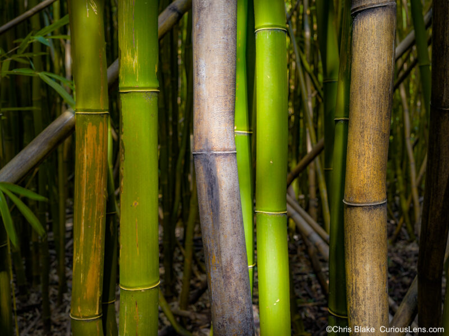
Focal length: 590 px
The additional distance from the camera to the bamboo leaf at (58, 88), beyond the surface at (237, 276), is 43.4 cm.
The range from the camera to the bamboo node at (140, 288) is 110.6 cm.
The z-distance from the camera to the bamboo node ring at (365, 203) is 105.8 cm.
Seen from the camera, the surface at (216, 180) lies at a depth of 101.1 cm.
The surface at (38, 150) lies at roughly 130.8 cm from the camera.
Going straight from the bamboo node ring at (365, 203) to the bamboo node at (140, 288) covers 44.5 cm.
Along the camera's viewing axis, the surface at (14, 168) is 131.3 cm out.
